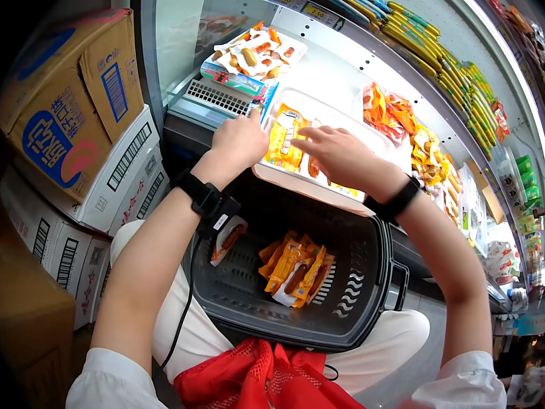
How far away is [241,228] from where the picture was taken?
72.0 cm

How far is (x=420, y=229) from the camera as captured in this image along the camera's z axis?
193mm

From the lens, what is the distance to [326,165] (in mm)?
271

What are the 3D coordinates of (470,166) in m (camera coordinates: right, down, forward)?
(1.147, -0.258, 0.801)

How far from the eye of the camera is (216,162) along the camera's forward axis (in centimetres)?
24.0

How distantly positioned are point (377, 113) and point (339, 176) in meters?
0.456

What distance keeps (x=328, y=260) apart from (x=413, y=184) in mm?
523

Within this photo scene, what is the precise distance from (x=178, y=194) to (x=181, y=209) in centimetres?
1.9

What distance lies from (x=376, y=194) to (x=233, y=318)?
325 millimetres

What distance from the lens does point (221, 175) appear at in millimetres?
239

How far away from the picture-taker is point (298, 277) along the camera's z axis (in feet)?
2.128

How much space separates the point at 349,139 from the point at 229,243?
1.794ft

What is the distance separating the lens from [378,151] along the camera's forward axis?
481 millimetres

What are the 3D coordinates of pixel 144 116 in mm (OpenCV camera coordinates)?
(-257, -178, 335)

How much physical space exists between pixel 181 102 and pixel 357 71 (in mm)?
788

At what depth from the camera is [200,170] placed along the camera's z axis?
0.237 meters

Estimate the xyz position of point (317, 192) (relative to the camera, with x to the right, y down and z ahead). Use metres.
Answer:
(0.084, -0.022, 0.387)

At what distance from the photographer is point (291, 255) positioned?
2.198 ft
